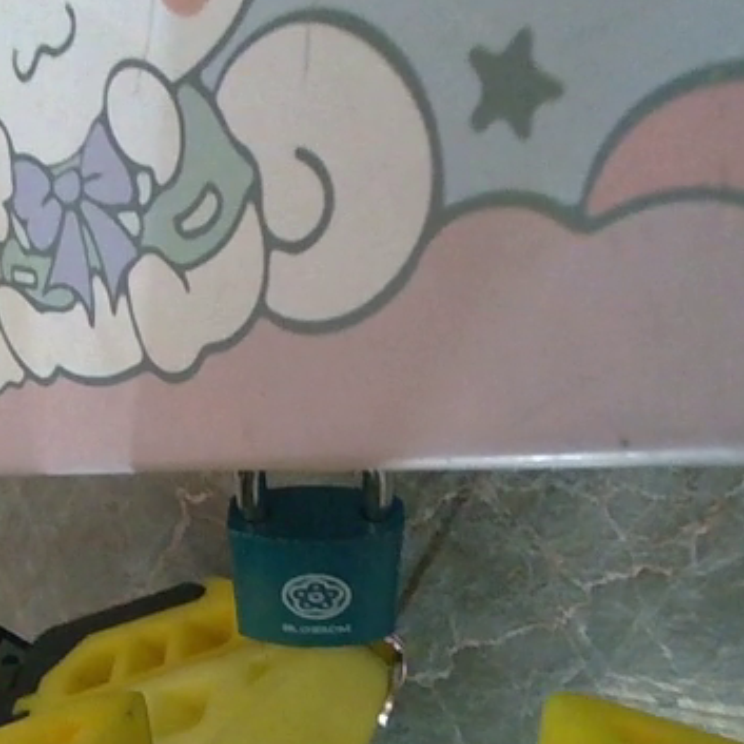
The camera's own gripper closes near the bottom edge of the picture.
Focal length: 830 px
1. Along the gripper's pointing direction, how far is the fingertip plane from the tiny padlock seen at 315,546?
1 in
